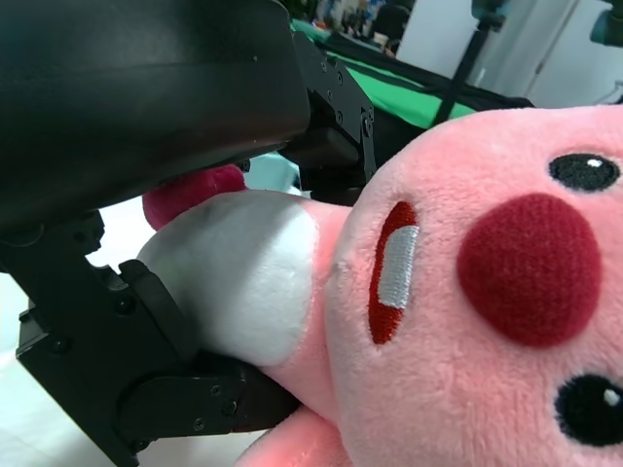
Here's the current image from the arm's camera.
What distance is the spot at pixel (447,416) from the camera at in cm? Just the number.
6.7
What distance is the spot at pixel (400,349) from the camera at in cm? Just the number.
7.5
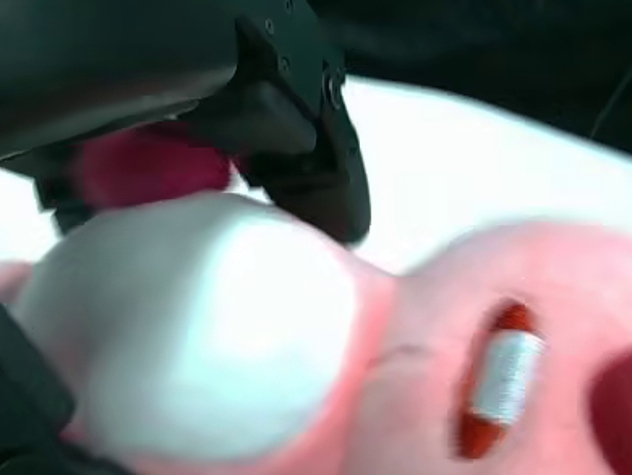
What distance is the spot at pixel (68,8) from the camera at in cm? Just the number.
6.5
What distance is the spot at pixel (621,127) from the camera at in cm? Just the number.
74.5
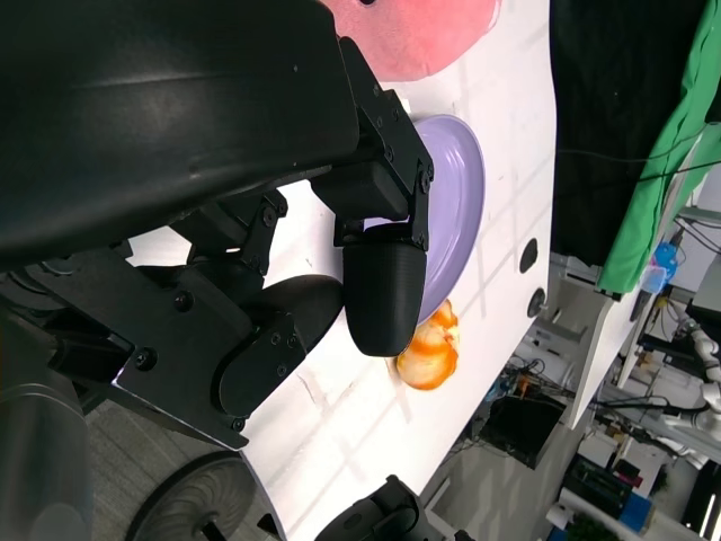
What distance is the spot at pixel (568,384) from the camera at in cm? Just the number.
260.7
What distance is the spot at pixel (585,244) from the camera at in cm? Just the number.
102.9
